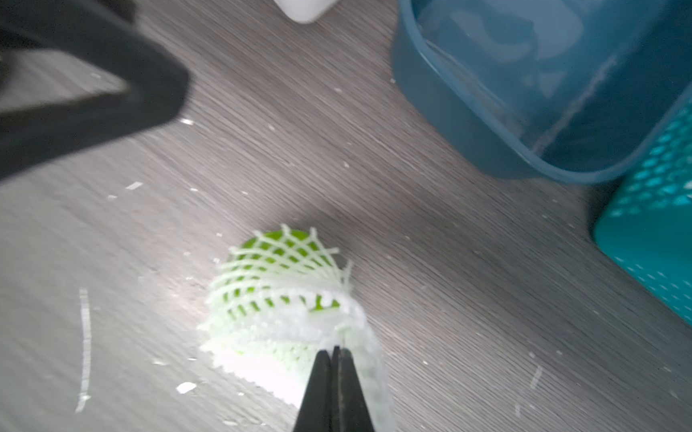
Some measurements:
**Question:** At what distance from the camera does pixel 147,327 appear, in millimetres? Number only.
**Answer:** 189

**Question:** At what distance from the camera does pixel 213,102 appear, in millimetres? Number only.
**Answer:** 195

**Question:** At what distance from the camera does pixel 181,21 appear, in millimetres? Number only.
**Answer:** 194

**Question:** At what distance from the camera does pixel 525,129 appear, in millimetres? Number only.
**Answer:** 205

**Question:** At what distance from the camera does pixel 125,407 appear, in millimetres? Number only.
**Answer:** 187

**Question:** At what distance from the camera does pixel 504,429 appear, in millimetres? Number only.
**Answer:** 204

